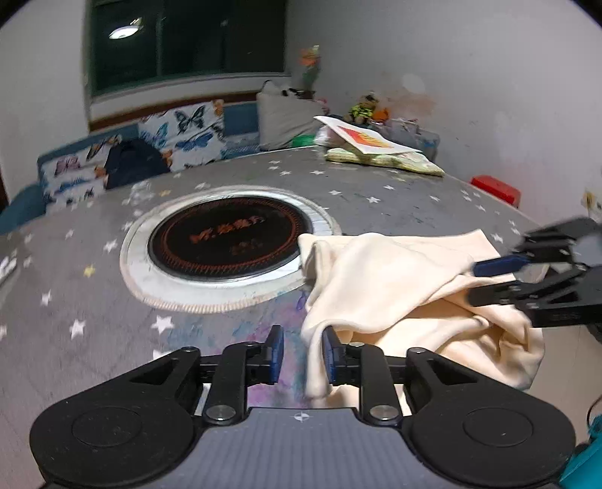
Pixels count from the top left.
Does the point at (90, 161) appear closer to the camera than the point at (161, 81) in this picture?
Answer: yep
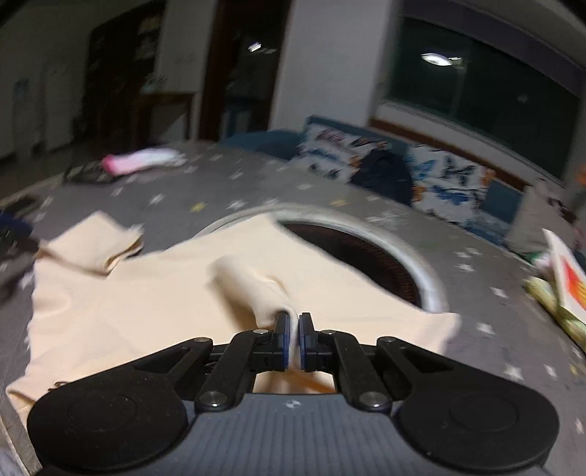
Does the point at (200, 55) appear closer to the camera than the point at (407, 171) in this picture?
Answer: nope
